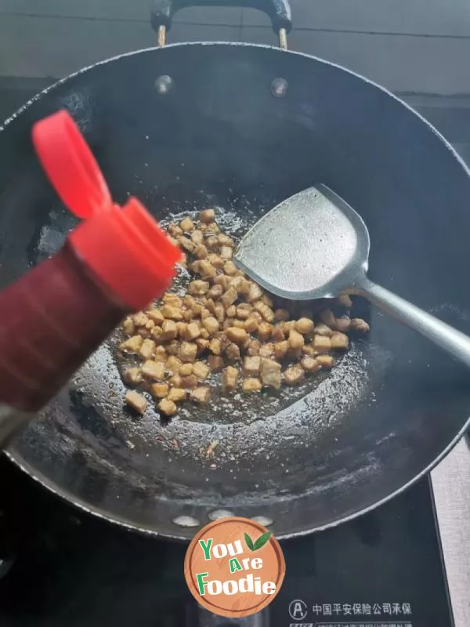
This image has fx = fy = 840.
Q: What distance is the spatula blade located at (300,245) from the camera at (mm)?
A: Approximately 624 mm.
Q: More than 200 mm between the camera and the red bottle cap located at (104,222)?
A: Yep
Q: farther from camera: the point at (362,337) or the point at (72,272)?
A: The more distant is the point at (362,337).
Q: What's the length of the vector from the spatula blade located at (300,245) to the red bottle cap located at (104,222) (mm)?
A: Roughly 322 mm in a straight line.
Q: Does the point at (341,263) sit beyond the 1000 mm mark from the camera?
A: Nope
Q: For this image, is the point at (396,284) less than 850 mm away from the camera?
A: Yep
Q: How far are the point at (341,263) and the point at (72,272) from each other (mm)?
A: Estimated: 311 mm.
